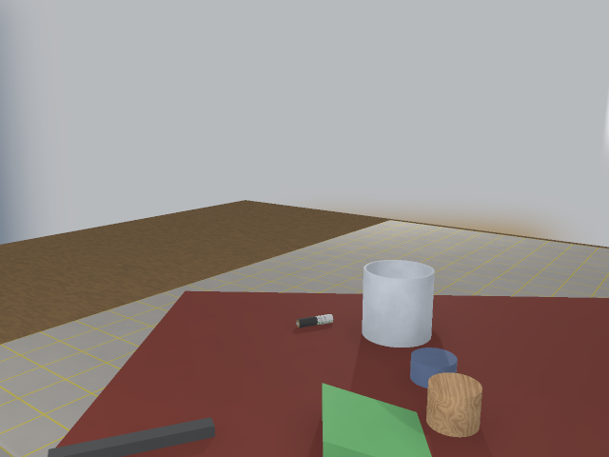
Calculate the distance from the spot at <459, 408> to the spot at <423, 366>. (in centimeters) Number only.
8.0
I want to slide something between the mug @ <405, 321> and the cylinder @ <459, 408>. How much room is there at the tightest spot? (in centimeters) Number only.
12.5
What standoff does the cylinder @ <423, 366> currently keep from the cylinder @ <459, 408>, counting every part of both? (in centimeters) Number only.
3.3
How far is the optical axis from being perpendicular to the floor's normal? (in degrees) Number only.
12
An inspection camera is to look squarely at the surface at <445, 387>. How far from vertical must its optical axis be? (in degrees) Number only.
0
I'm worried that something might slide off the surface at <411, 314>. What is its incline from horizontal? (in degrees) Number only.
90
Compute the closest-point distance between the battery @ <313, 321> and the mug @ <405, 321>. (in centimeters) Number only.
3.7
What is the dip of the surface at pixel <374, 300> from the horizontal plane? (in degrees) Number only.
90
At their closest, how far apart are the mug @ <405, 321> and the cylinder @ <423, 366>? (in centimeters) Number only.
5.0
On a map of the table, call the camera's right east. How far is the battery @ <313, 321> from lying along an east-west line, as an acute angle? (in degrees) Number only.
23
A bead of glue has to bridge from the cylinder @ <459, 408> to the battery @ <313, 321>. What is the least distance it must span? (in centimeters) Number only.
20.9
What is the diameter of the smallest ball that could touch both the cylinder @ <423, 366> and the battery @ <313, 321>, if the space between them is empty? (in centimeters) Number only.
14.2
